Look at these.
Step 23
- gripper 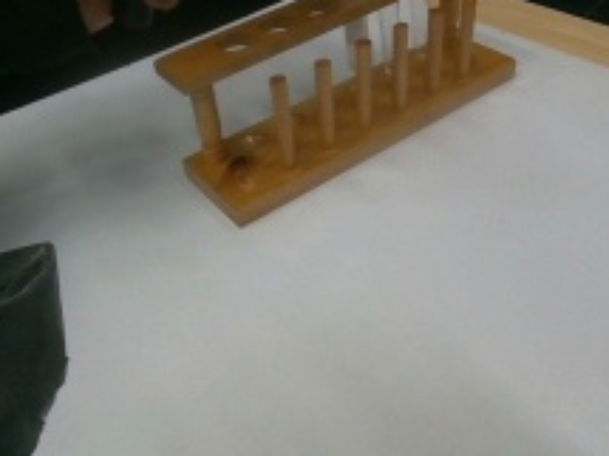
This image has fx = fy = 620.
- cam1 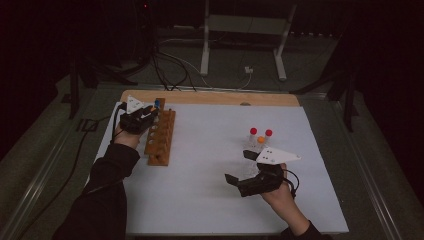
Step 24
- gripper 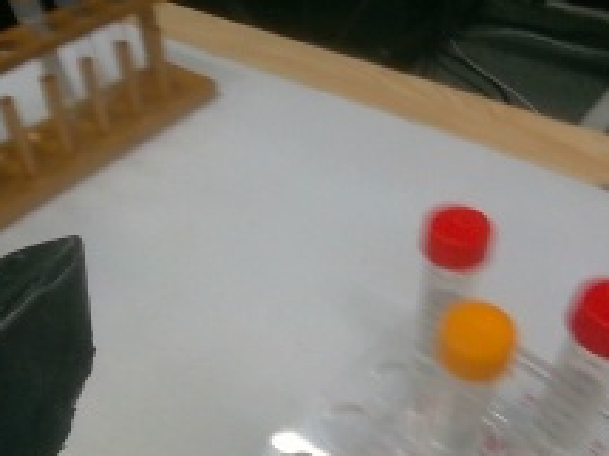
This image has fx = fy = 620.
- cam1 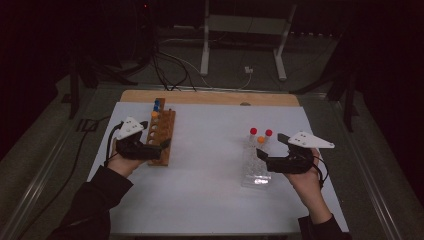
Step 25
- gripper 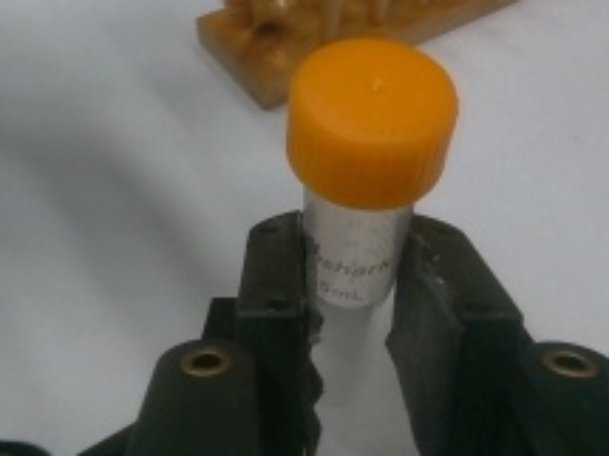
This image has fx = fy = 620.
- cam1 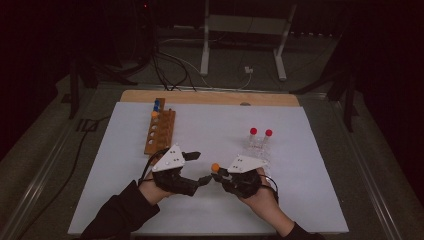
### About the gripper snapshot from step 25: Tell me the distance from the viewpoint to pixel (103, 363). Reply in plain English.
The z-distance from the camera to pixel (103, 363) is 8.5 inches.

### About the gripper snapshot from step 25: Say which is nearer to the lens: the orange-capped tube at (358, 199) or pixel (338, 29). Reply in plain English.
Looking at the orange-capped tube at (358, 199) and pixel (338, 29), what sits nearer the lens is the orange-capped tube at (358, 199).

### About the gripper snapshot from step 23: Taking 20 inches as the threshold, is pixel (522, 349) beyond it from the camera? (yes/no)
No.

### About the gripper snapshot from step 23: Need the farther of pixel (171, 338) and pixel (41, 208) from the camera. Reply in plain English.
Between pixel (41, 208) and pixel (171, 338), the one that lies farther from the camera is pixel (41, 208).

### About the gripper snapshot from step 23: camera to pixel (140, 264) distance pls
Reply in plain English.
Looking through the camera, pixel (140, 264) is about 13.6 inches away.

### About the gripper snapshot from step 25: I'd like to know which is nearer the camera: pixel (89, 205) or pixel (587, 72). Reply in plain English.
When pixel (89, 205) and pixel (587, 72) are compared by distance to the camera, the closer is pixel (89, 205).

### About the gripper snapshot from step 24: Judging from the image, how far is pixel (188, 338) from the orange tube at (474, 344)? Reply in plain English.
The estimated distance from the orange tube at (474, 344) to pixel (188, 338) is 7.4 inches.

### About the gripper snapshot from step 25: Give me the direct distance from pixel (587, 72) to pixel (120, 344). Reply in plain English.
A straight line from pixel (587, 72) to pixel (120, 344) would be 10.4 inches long.

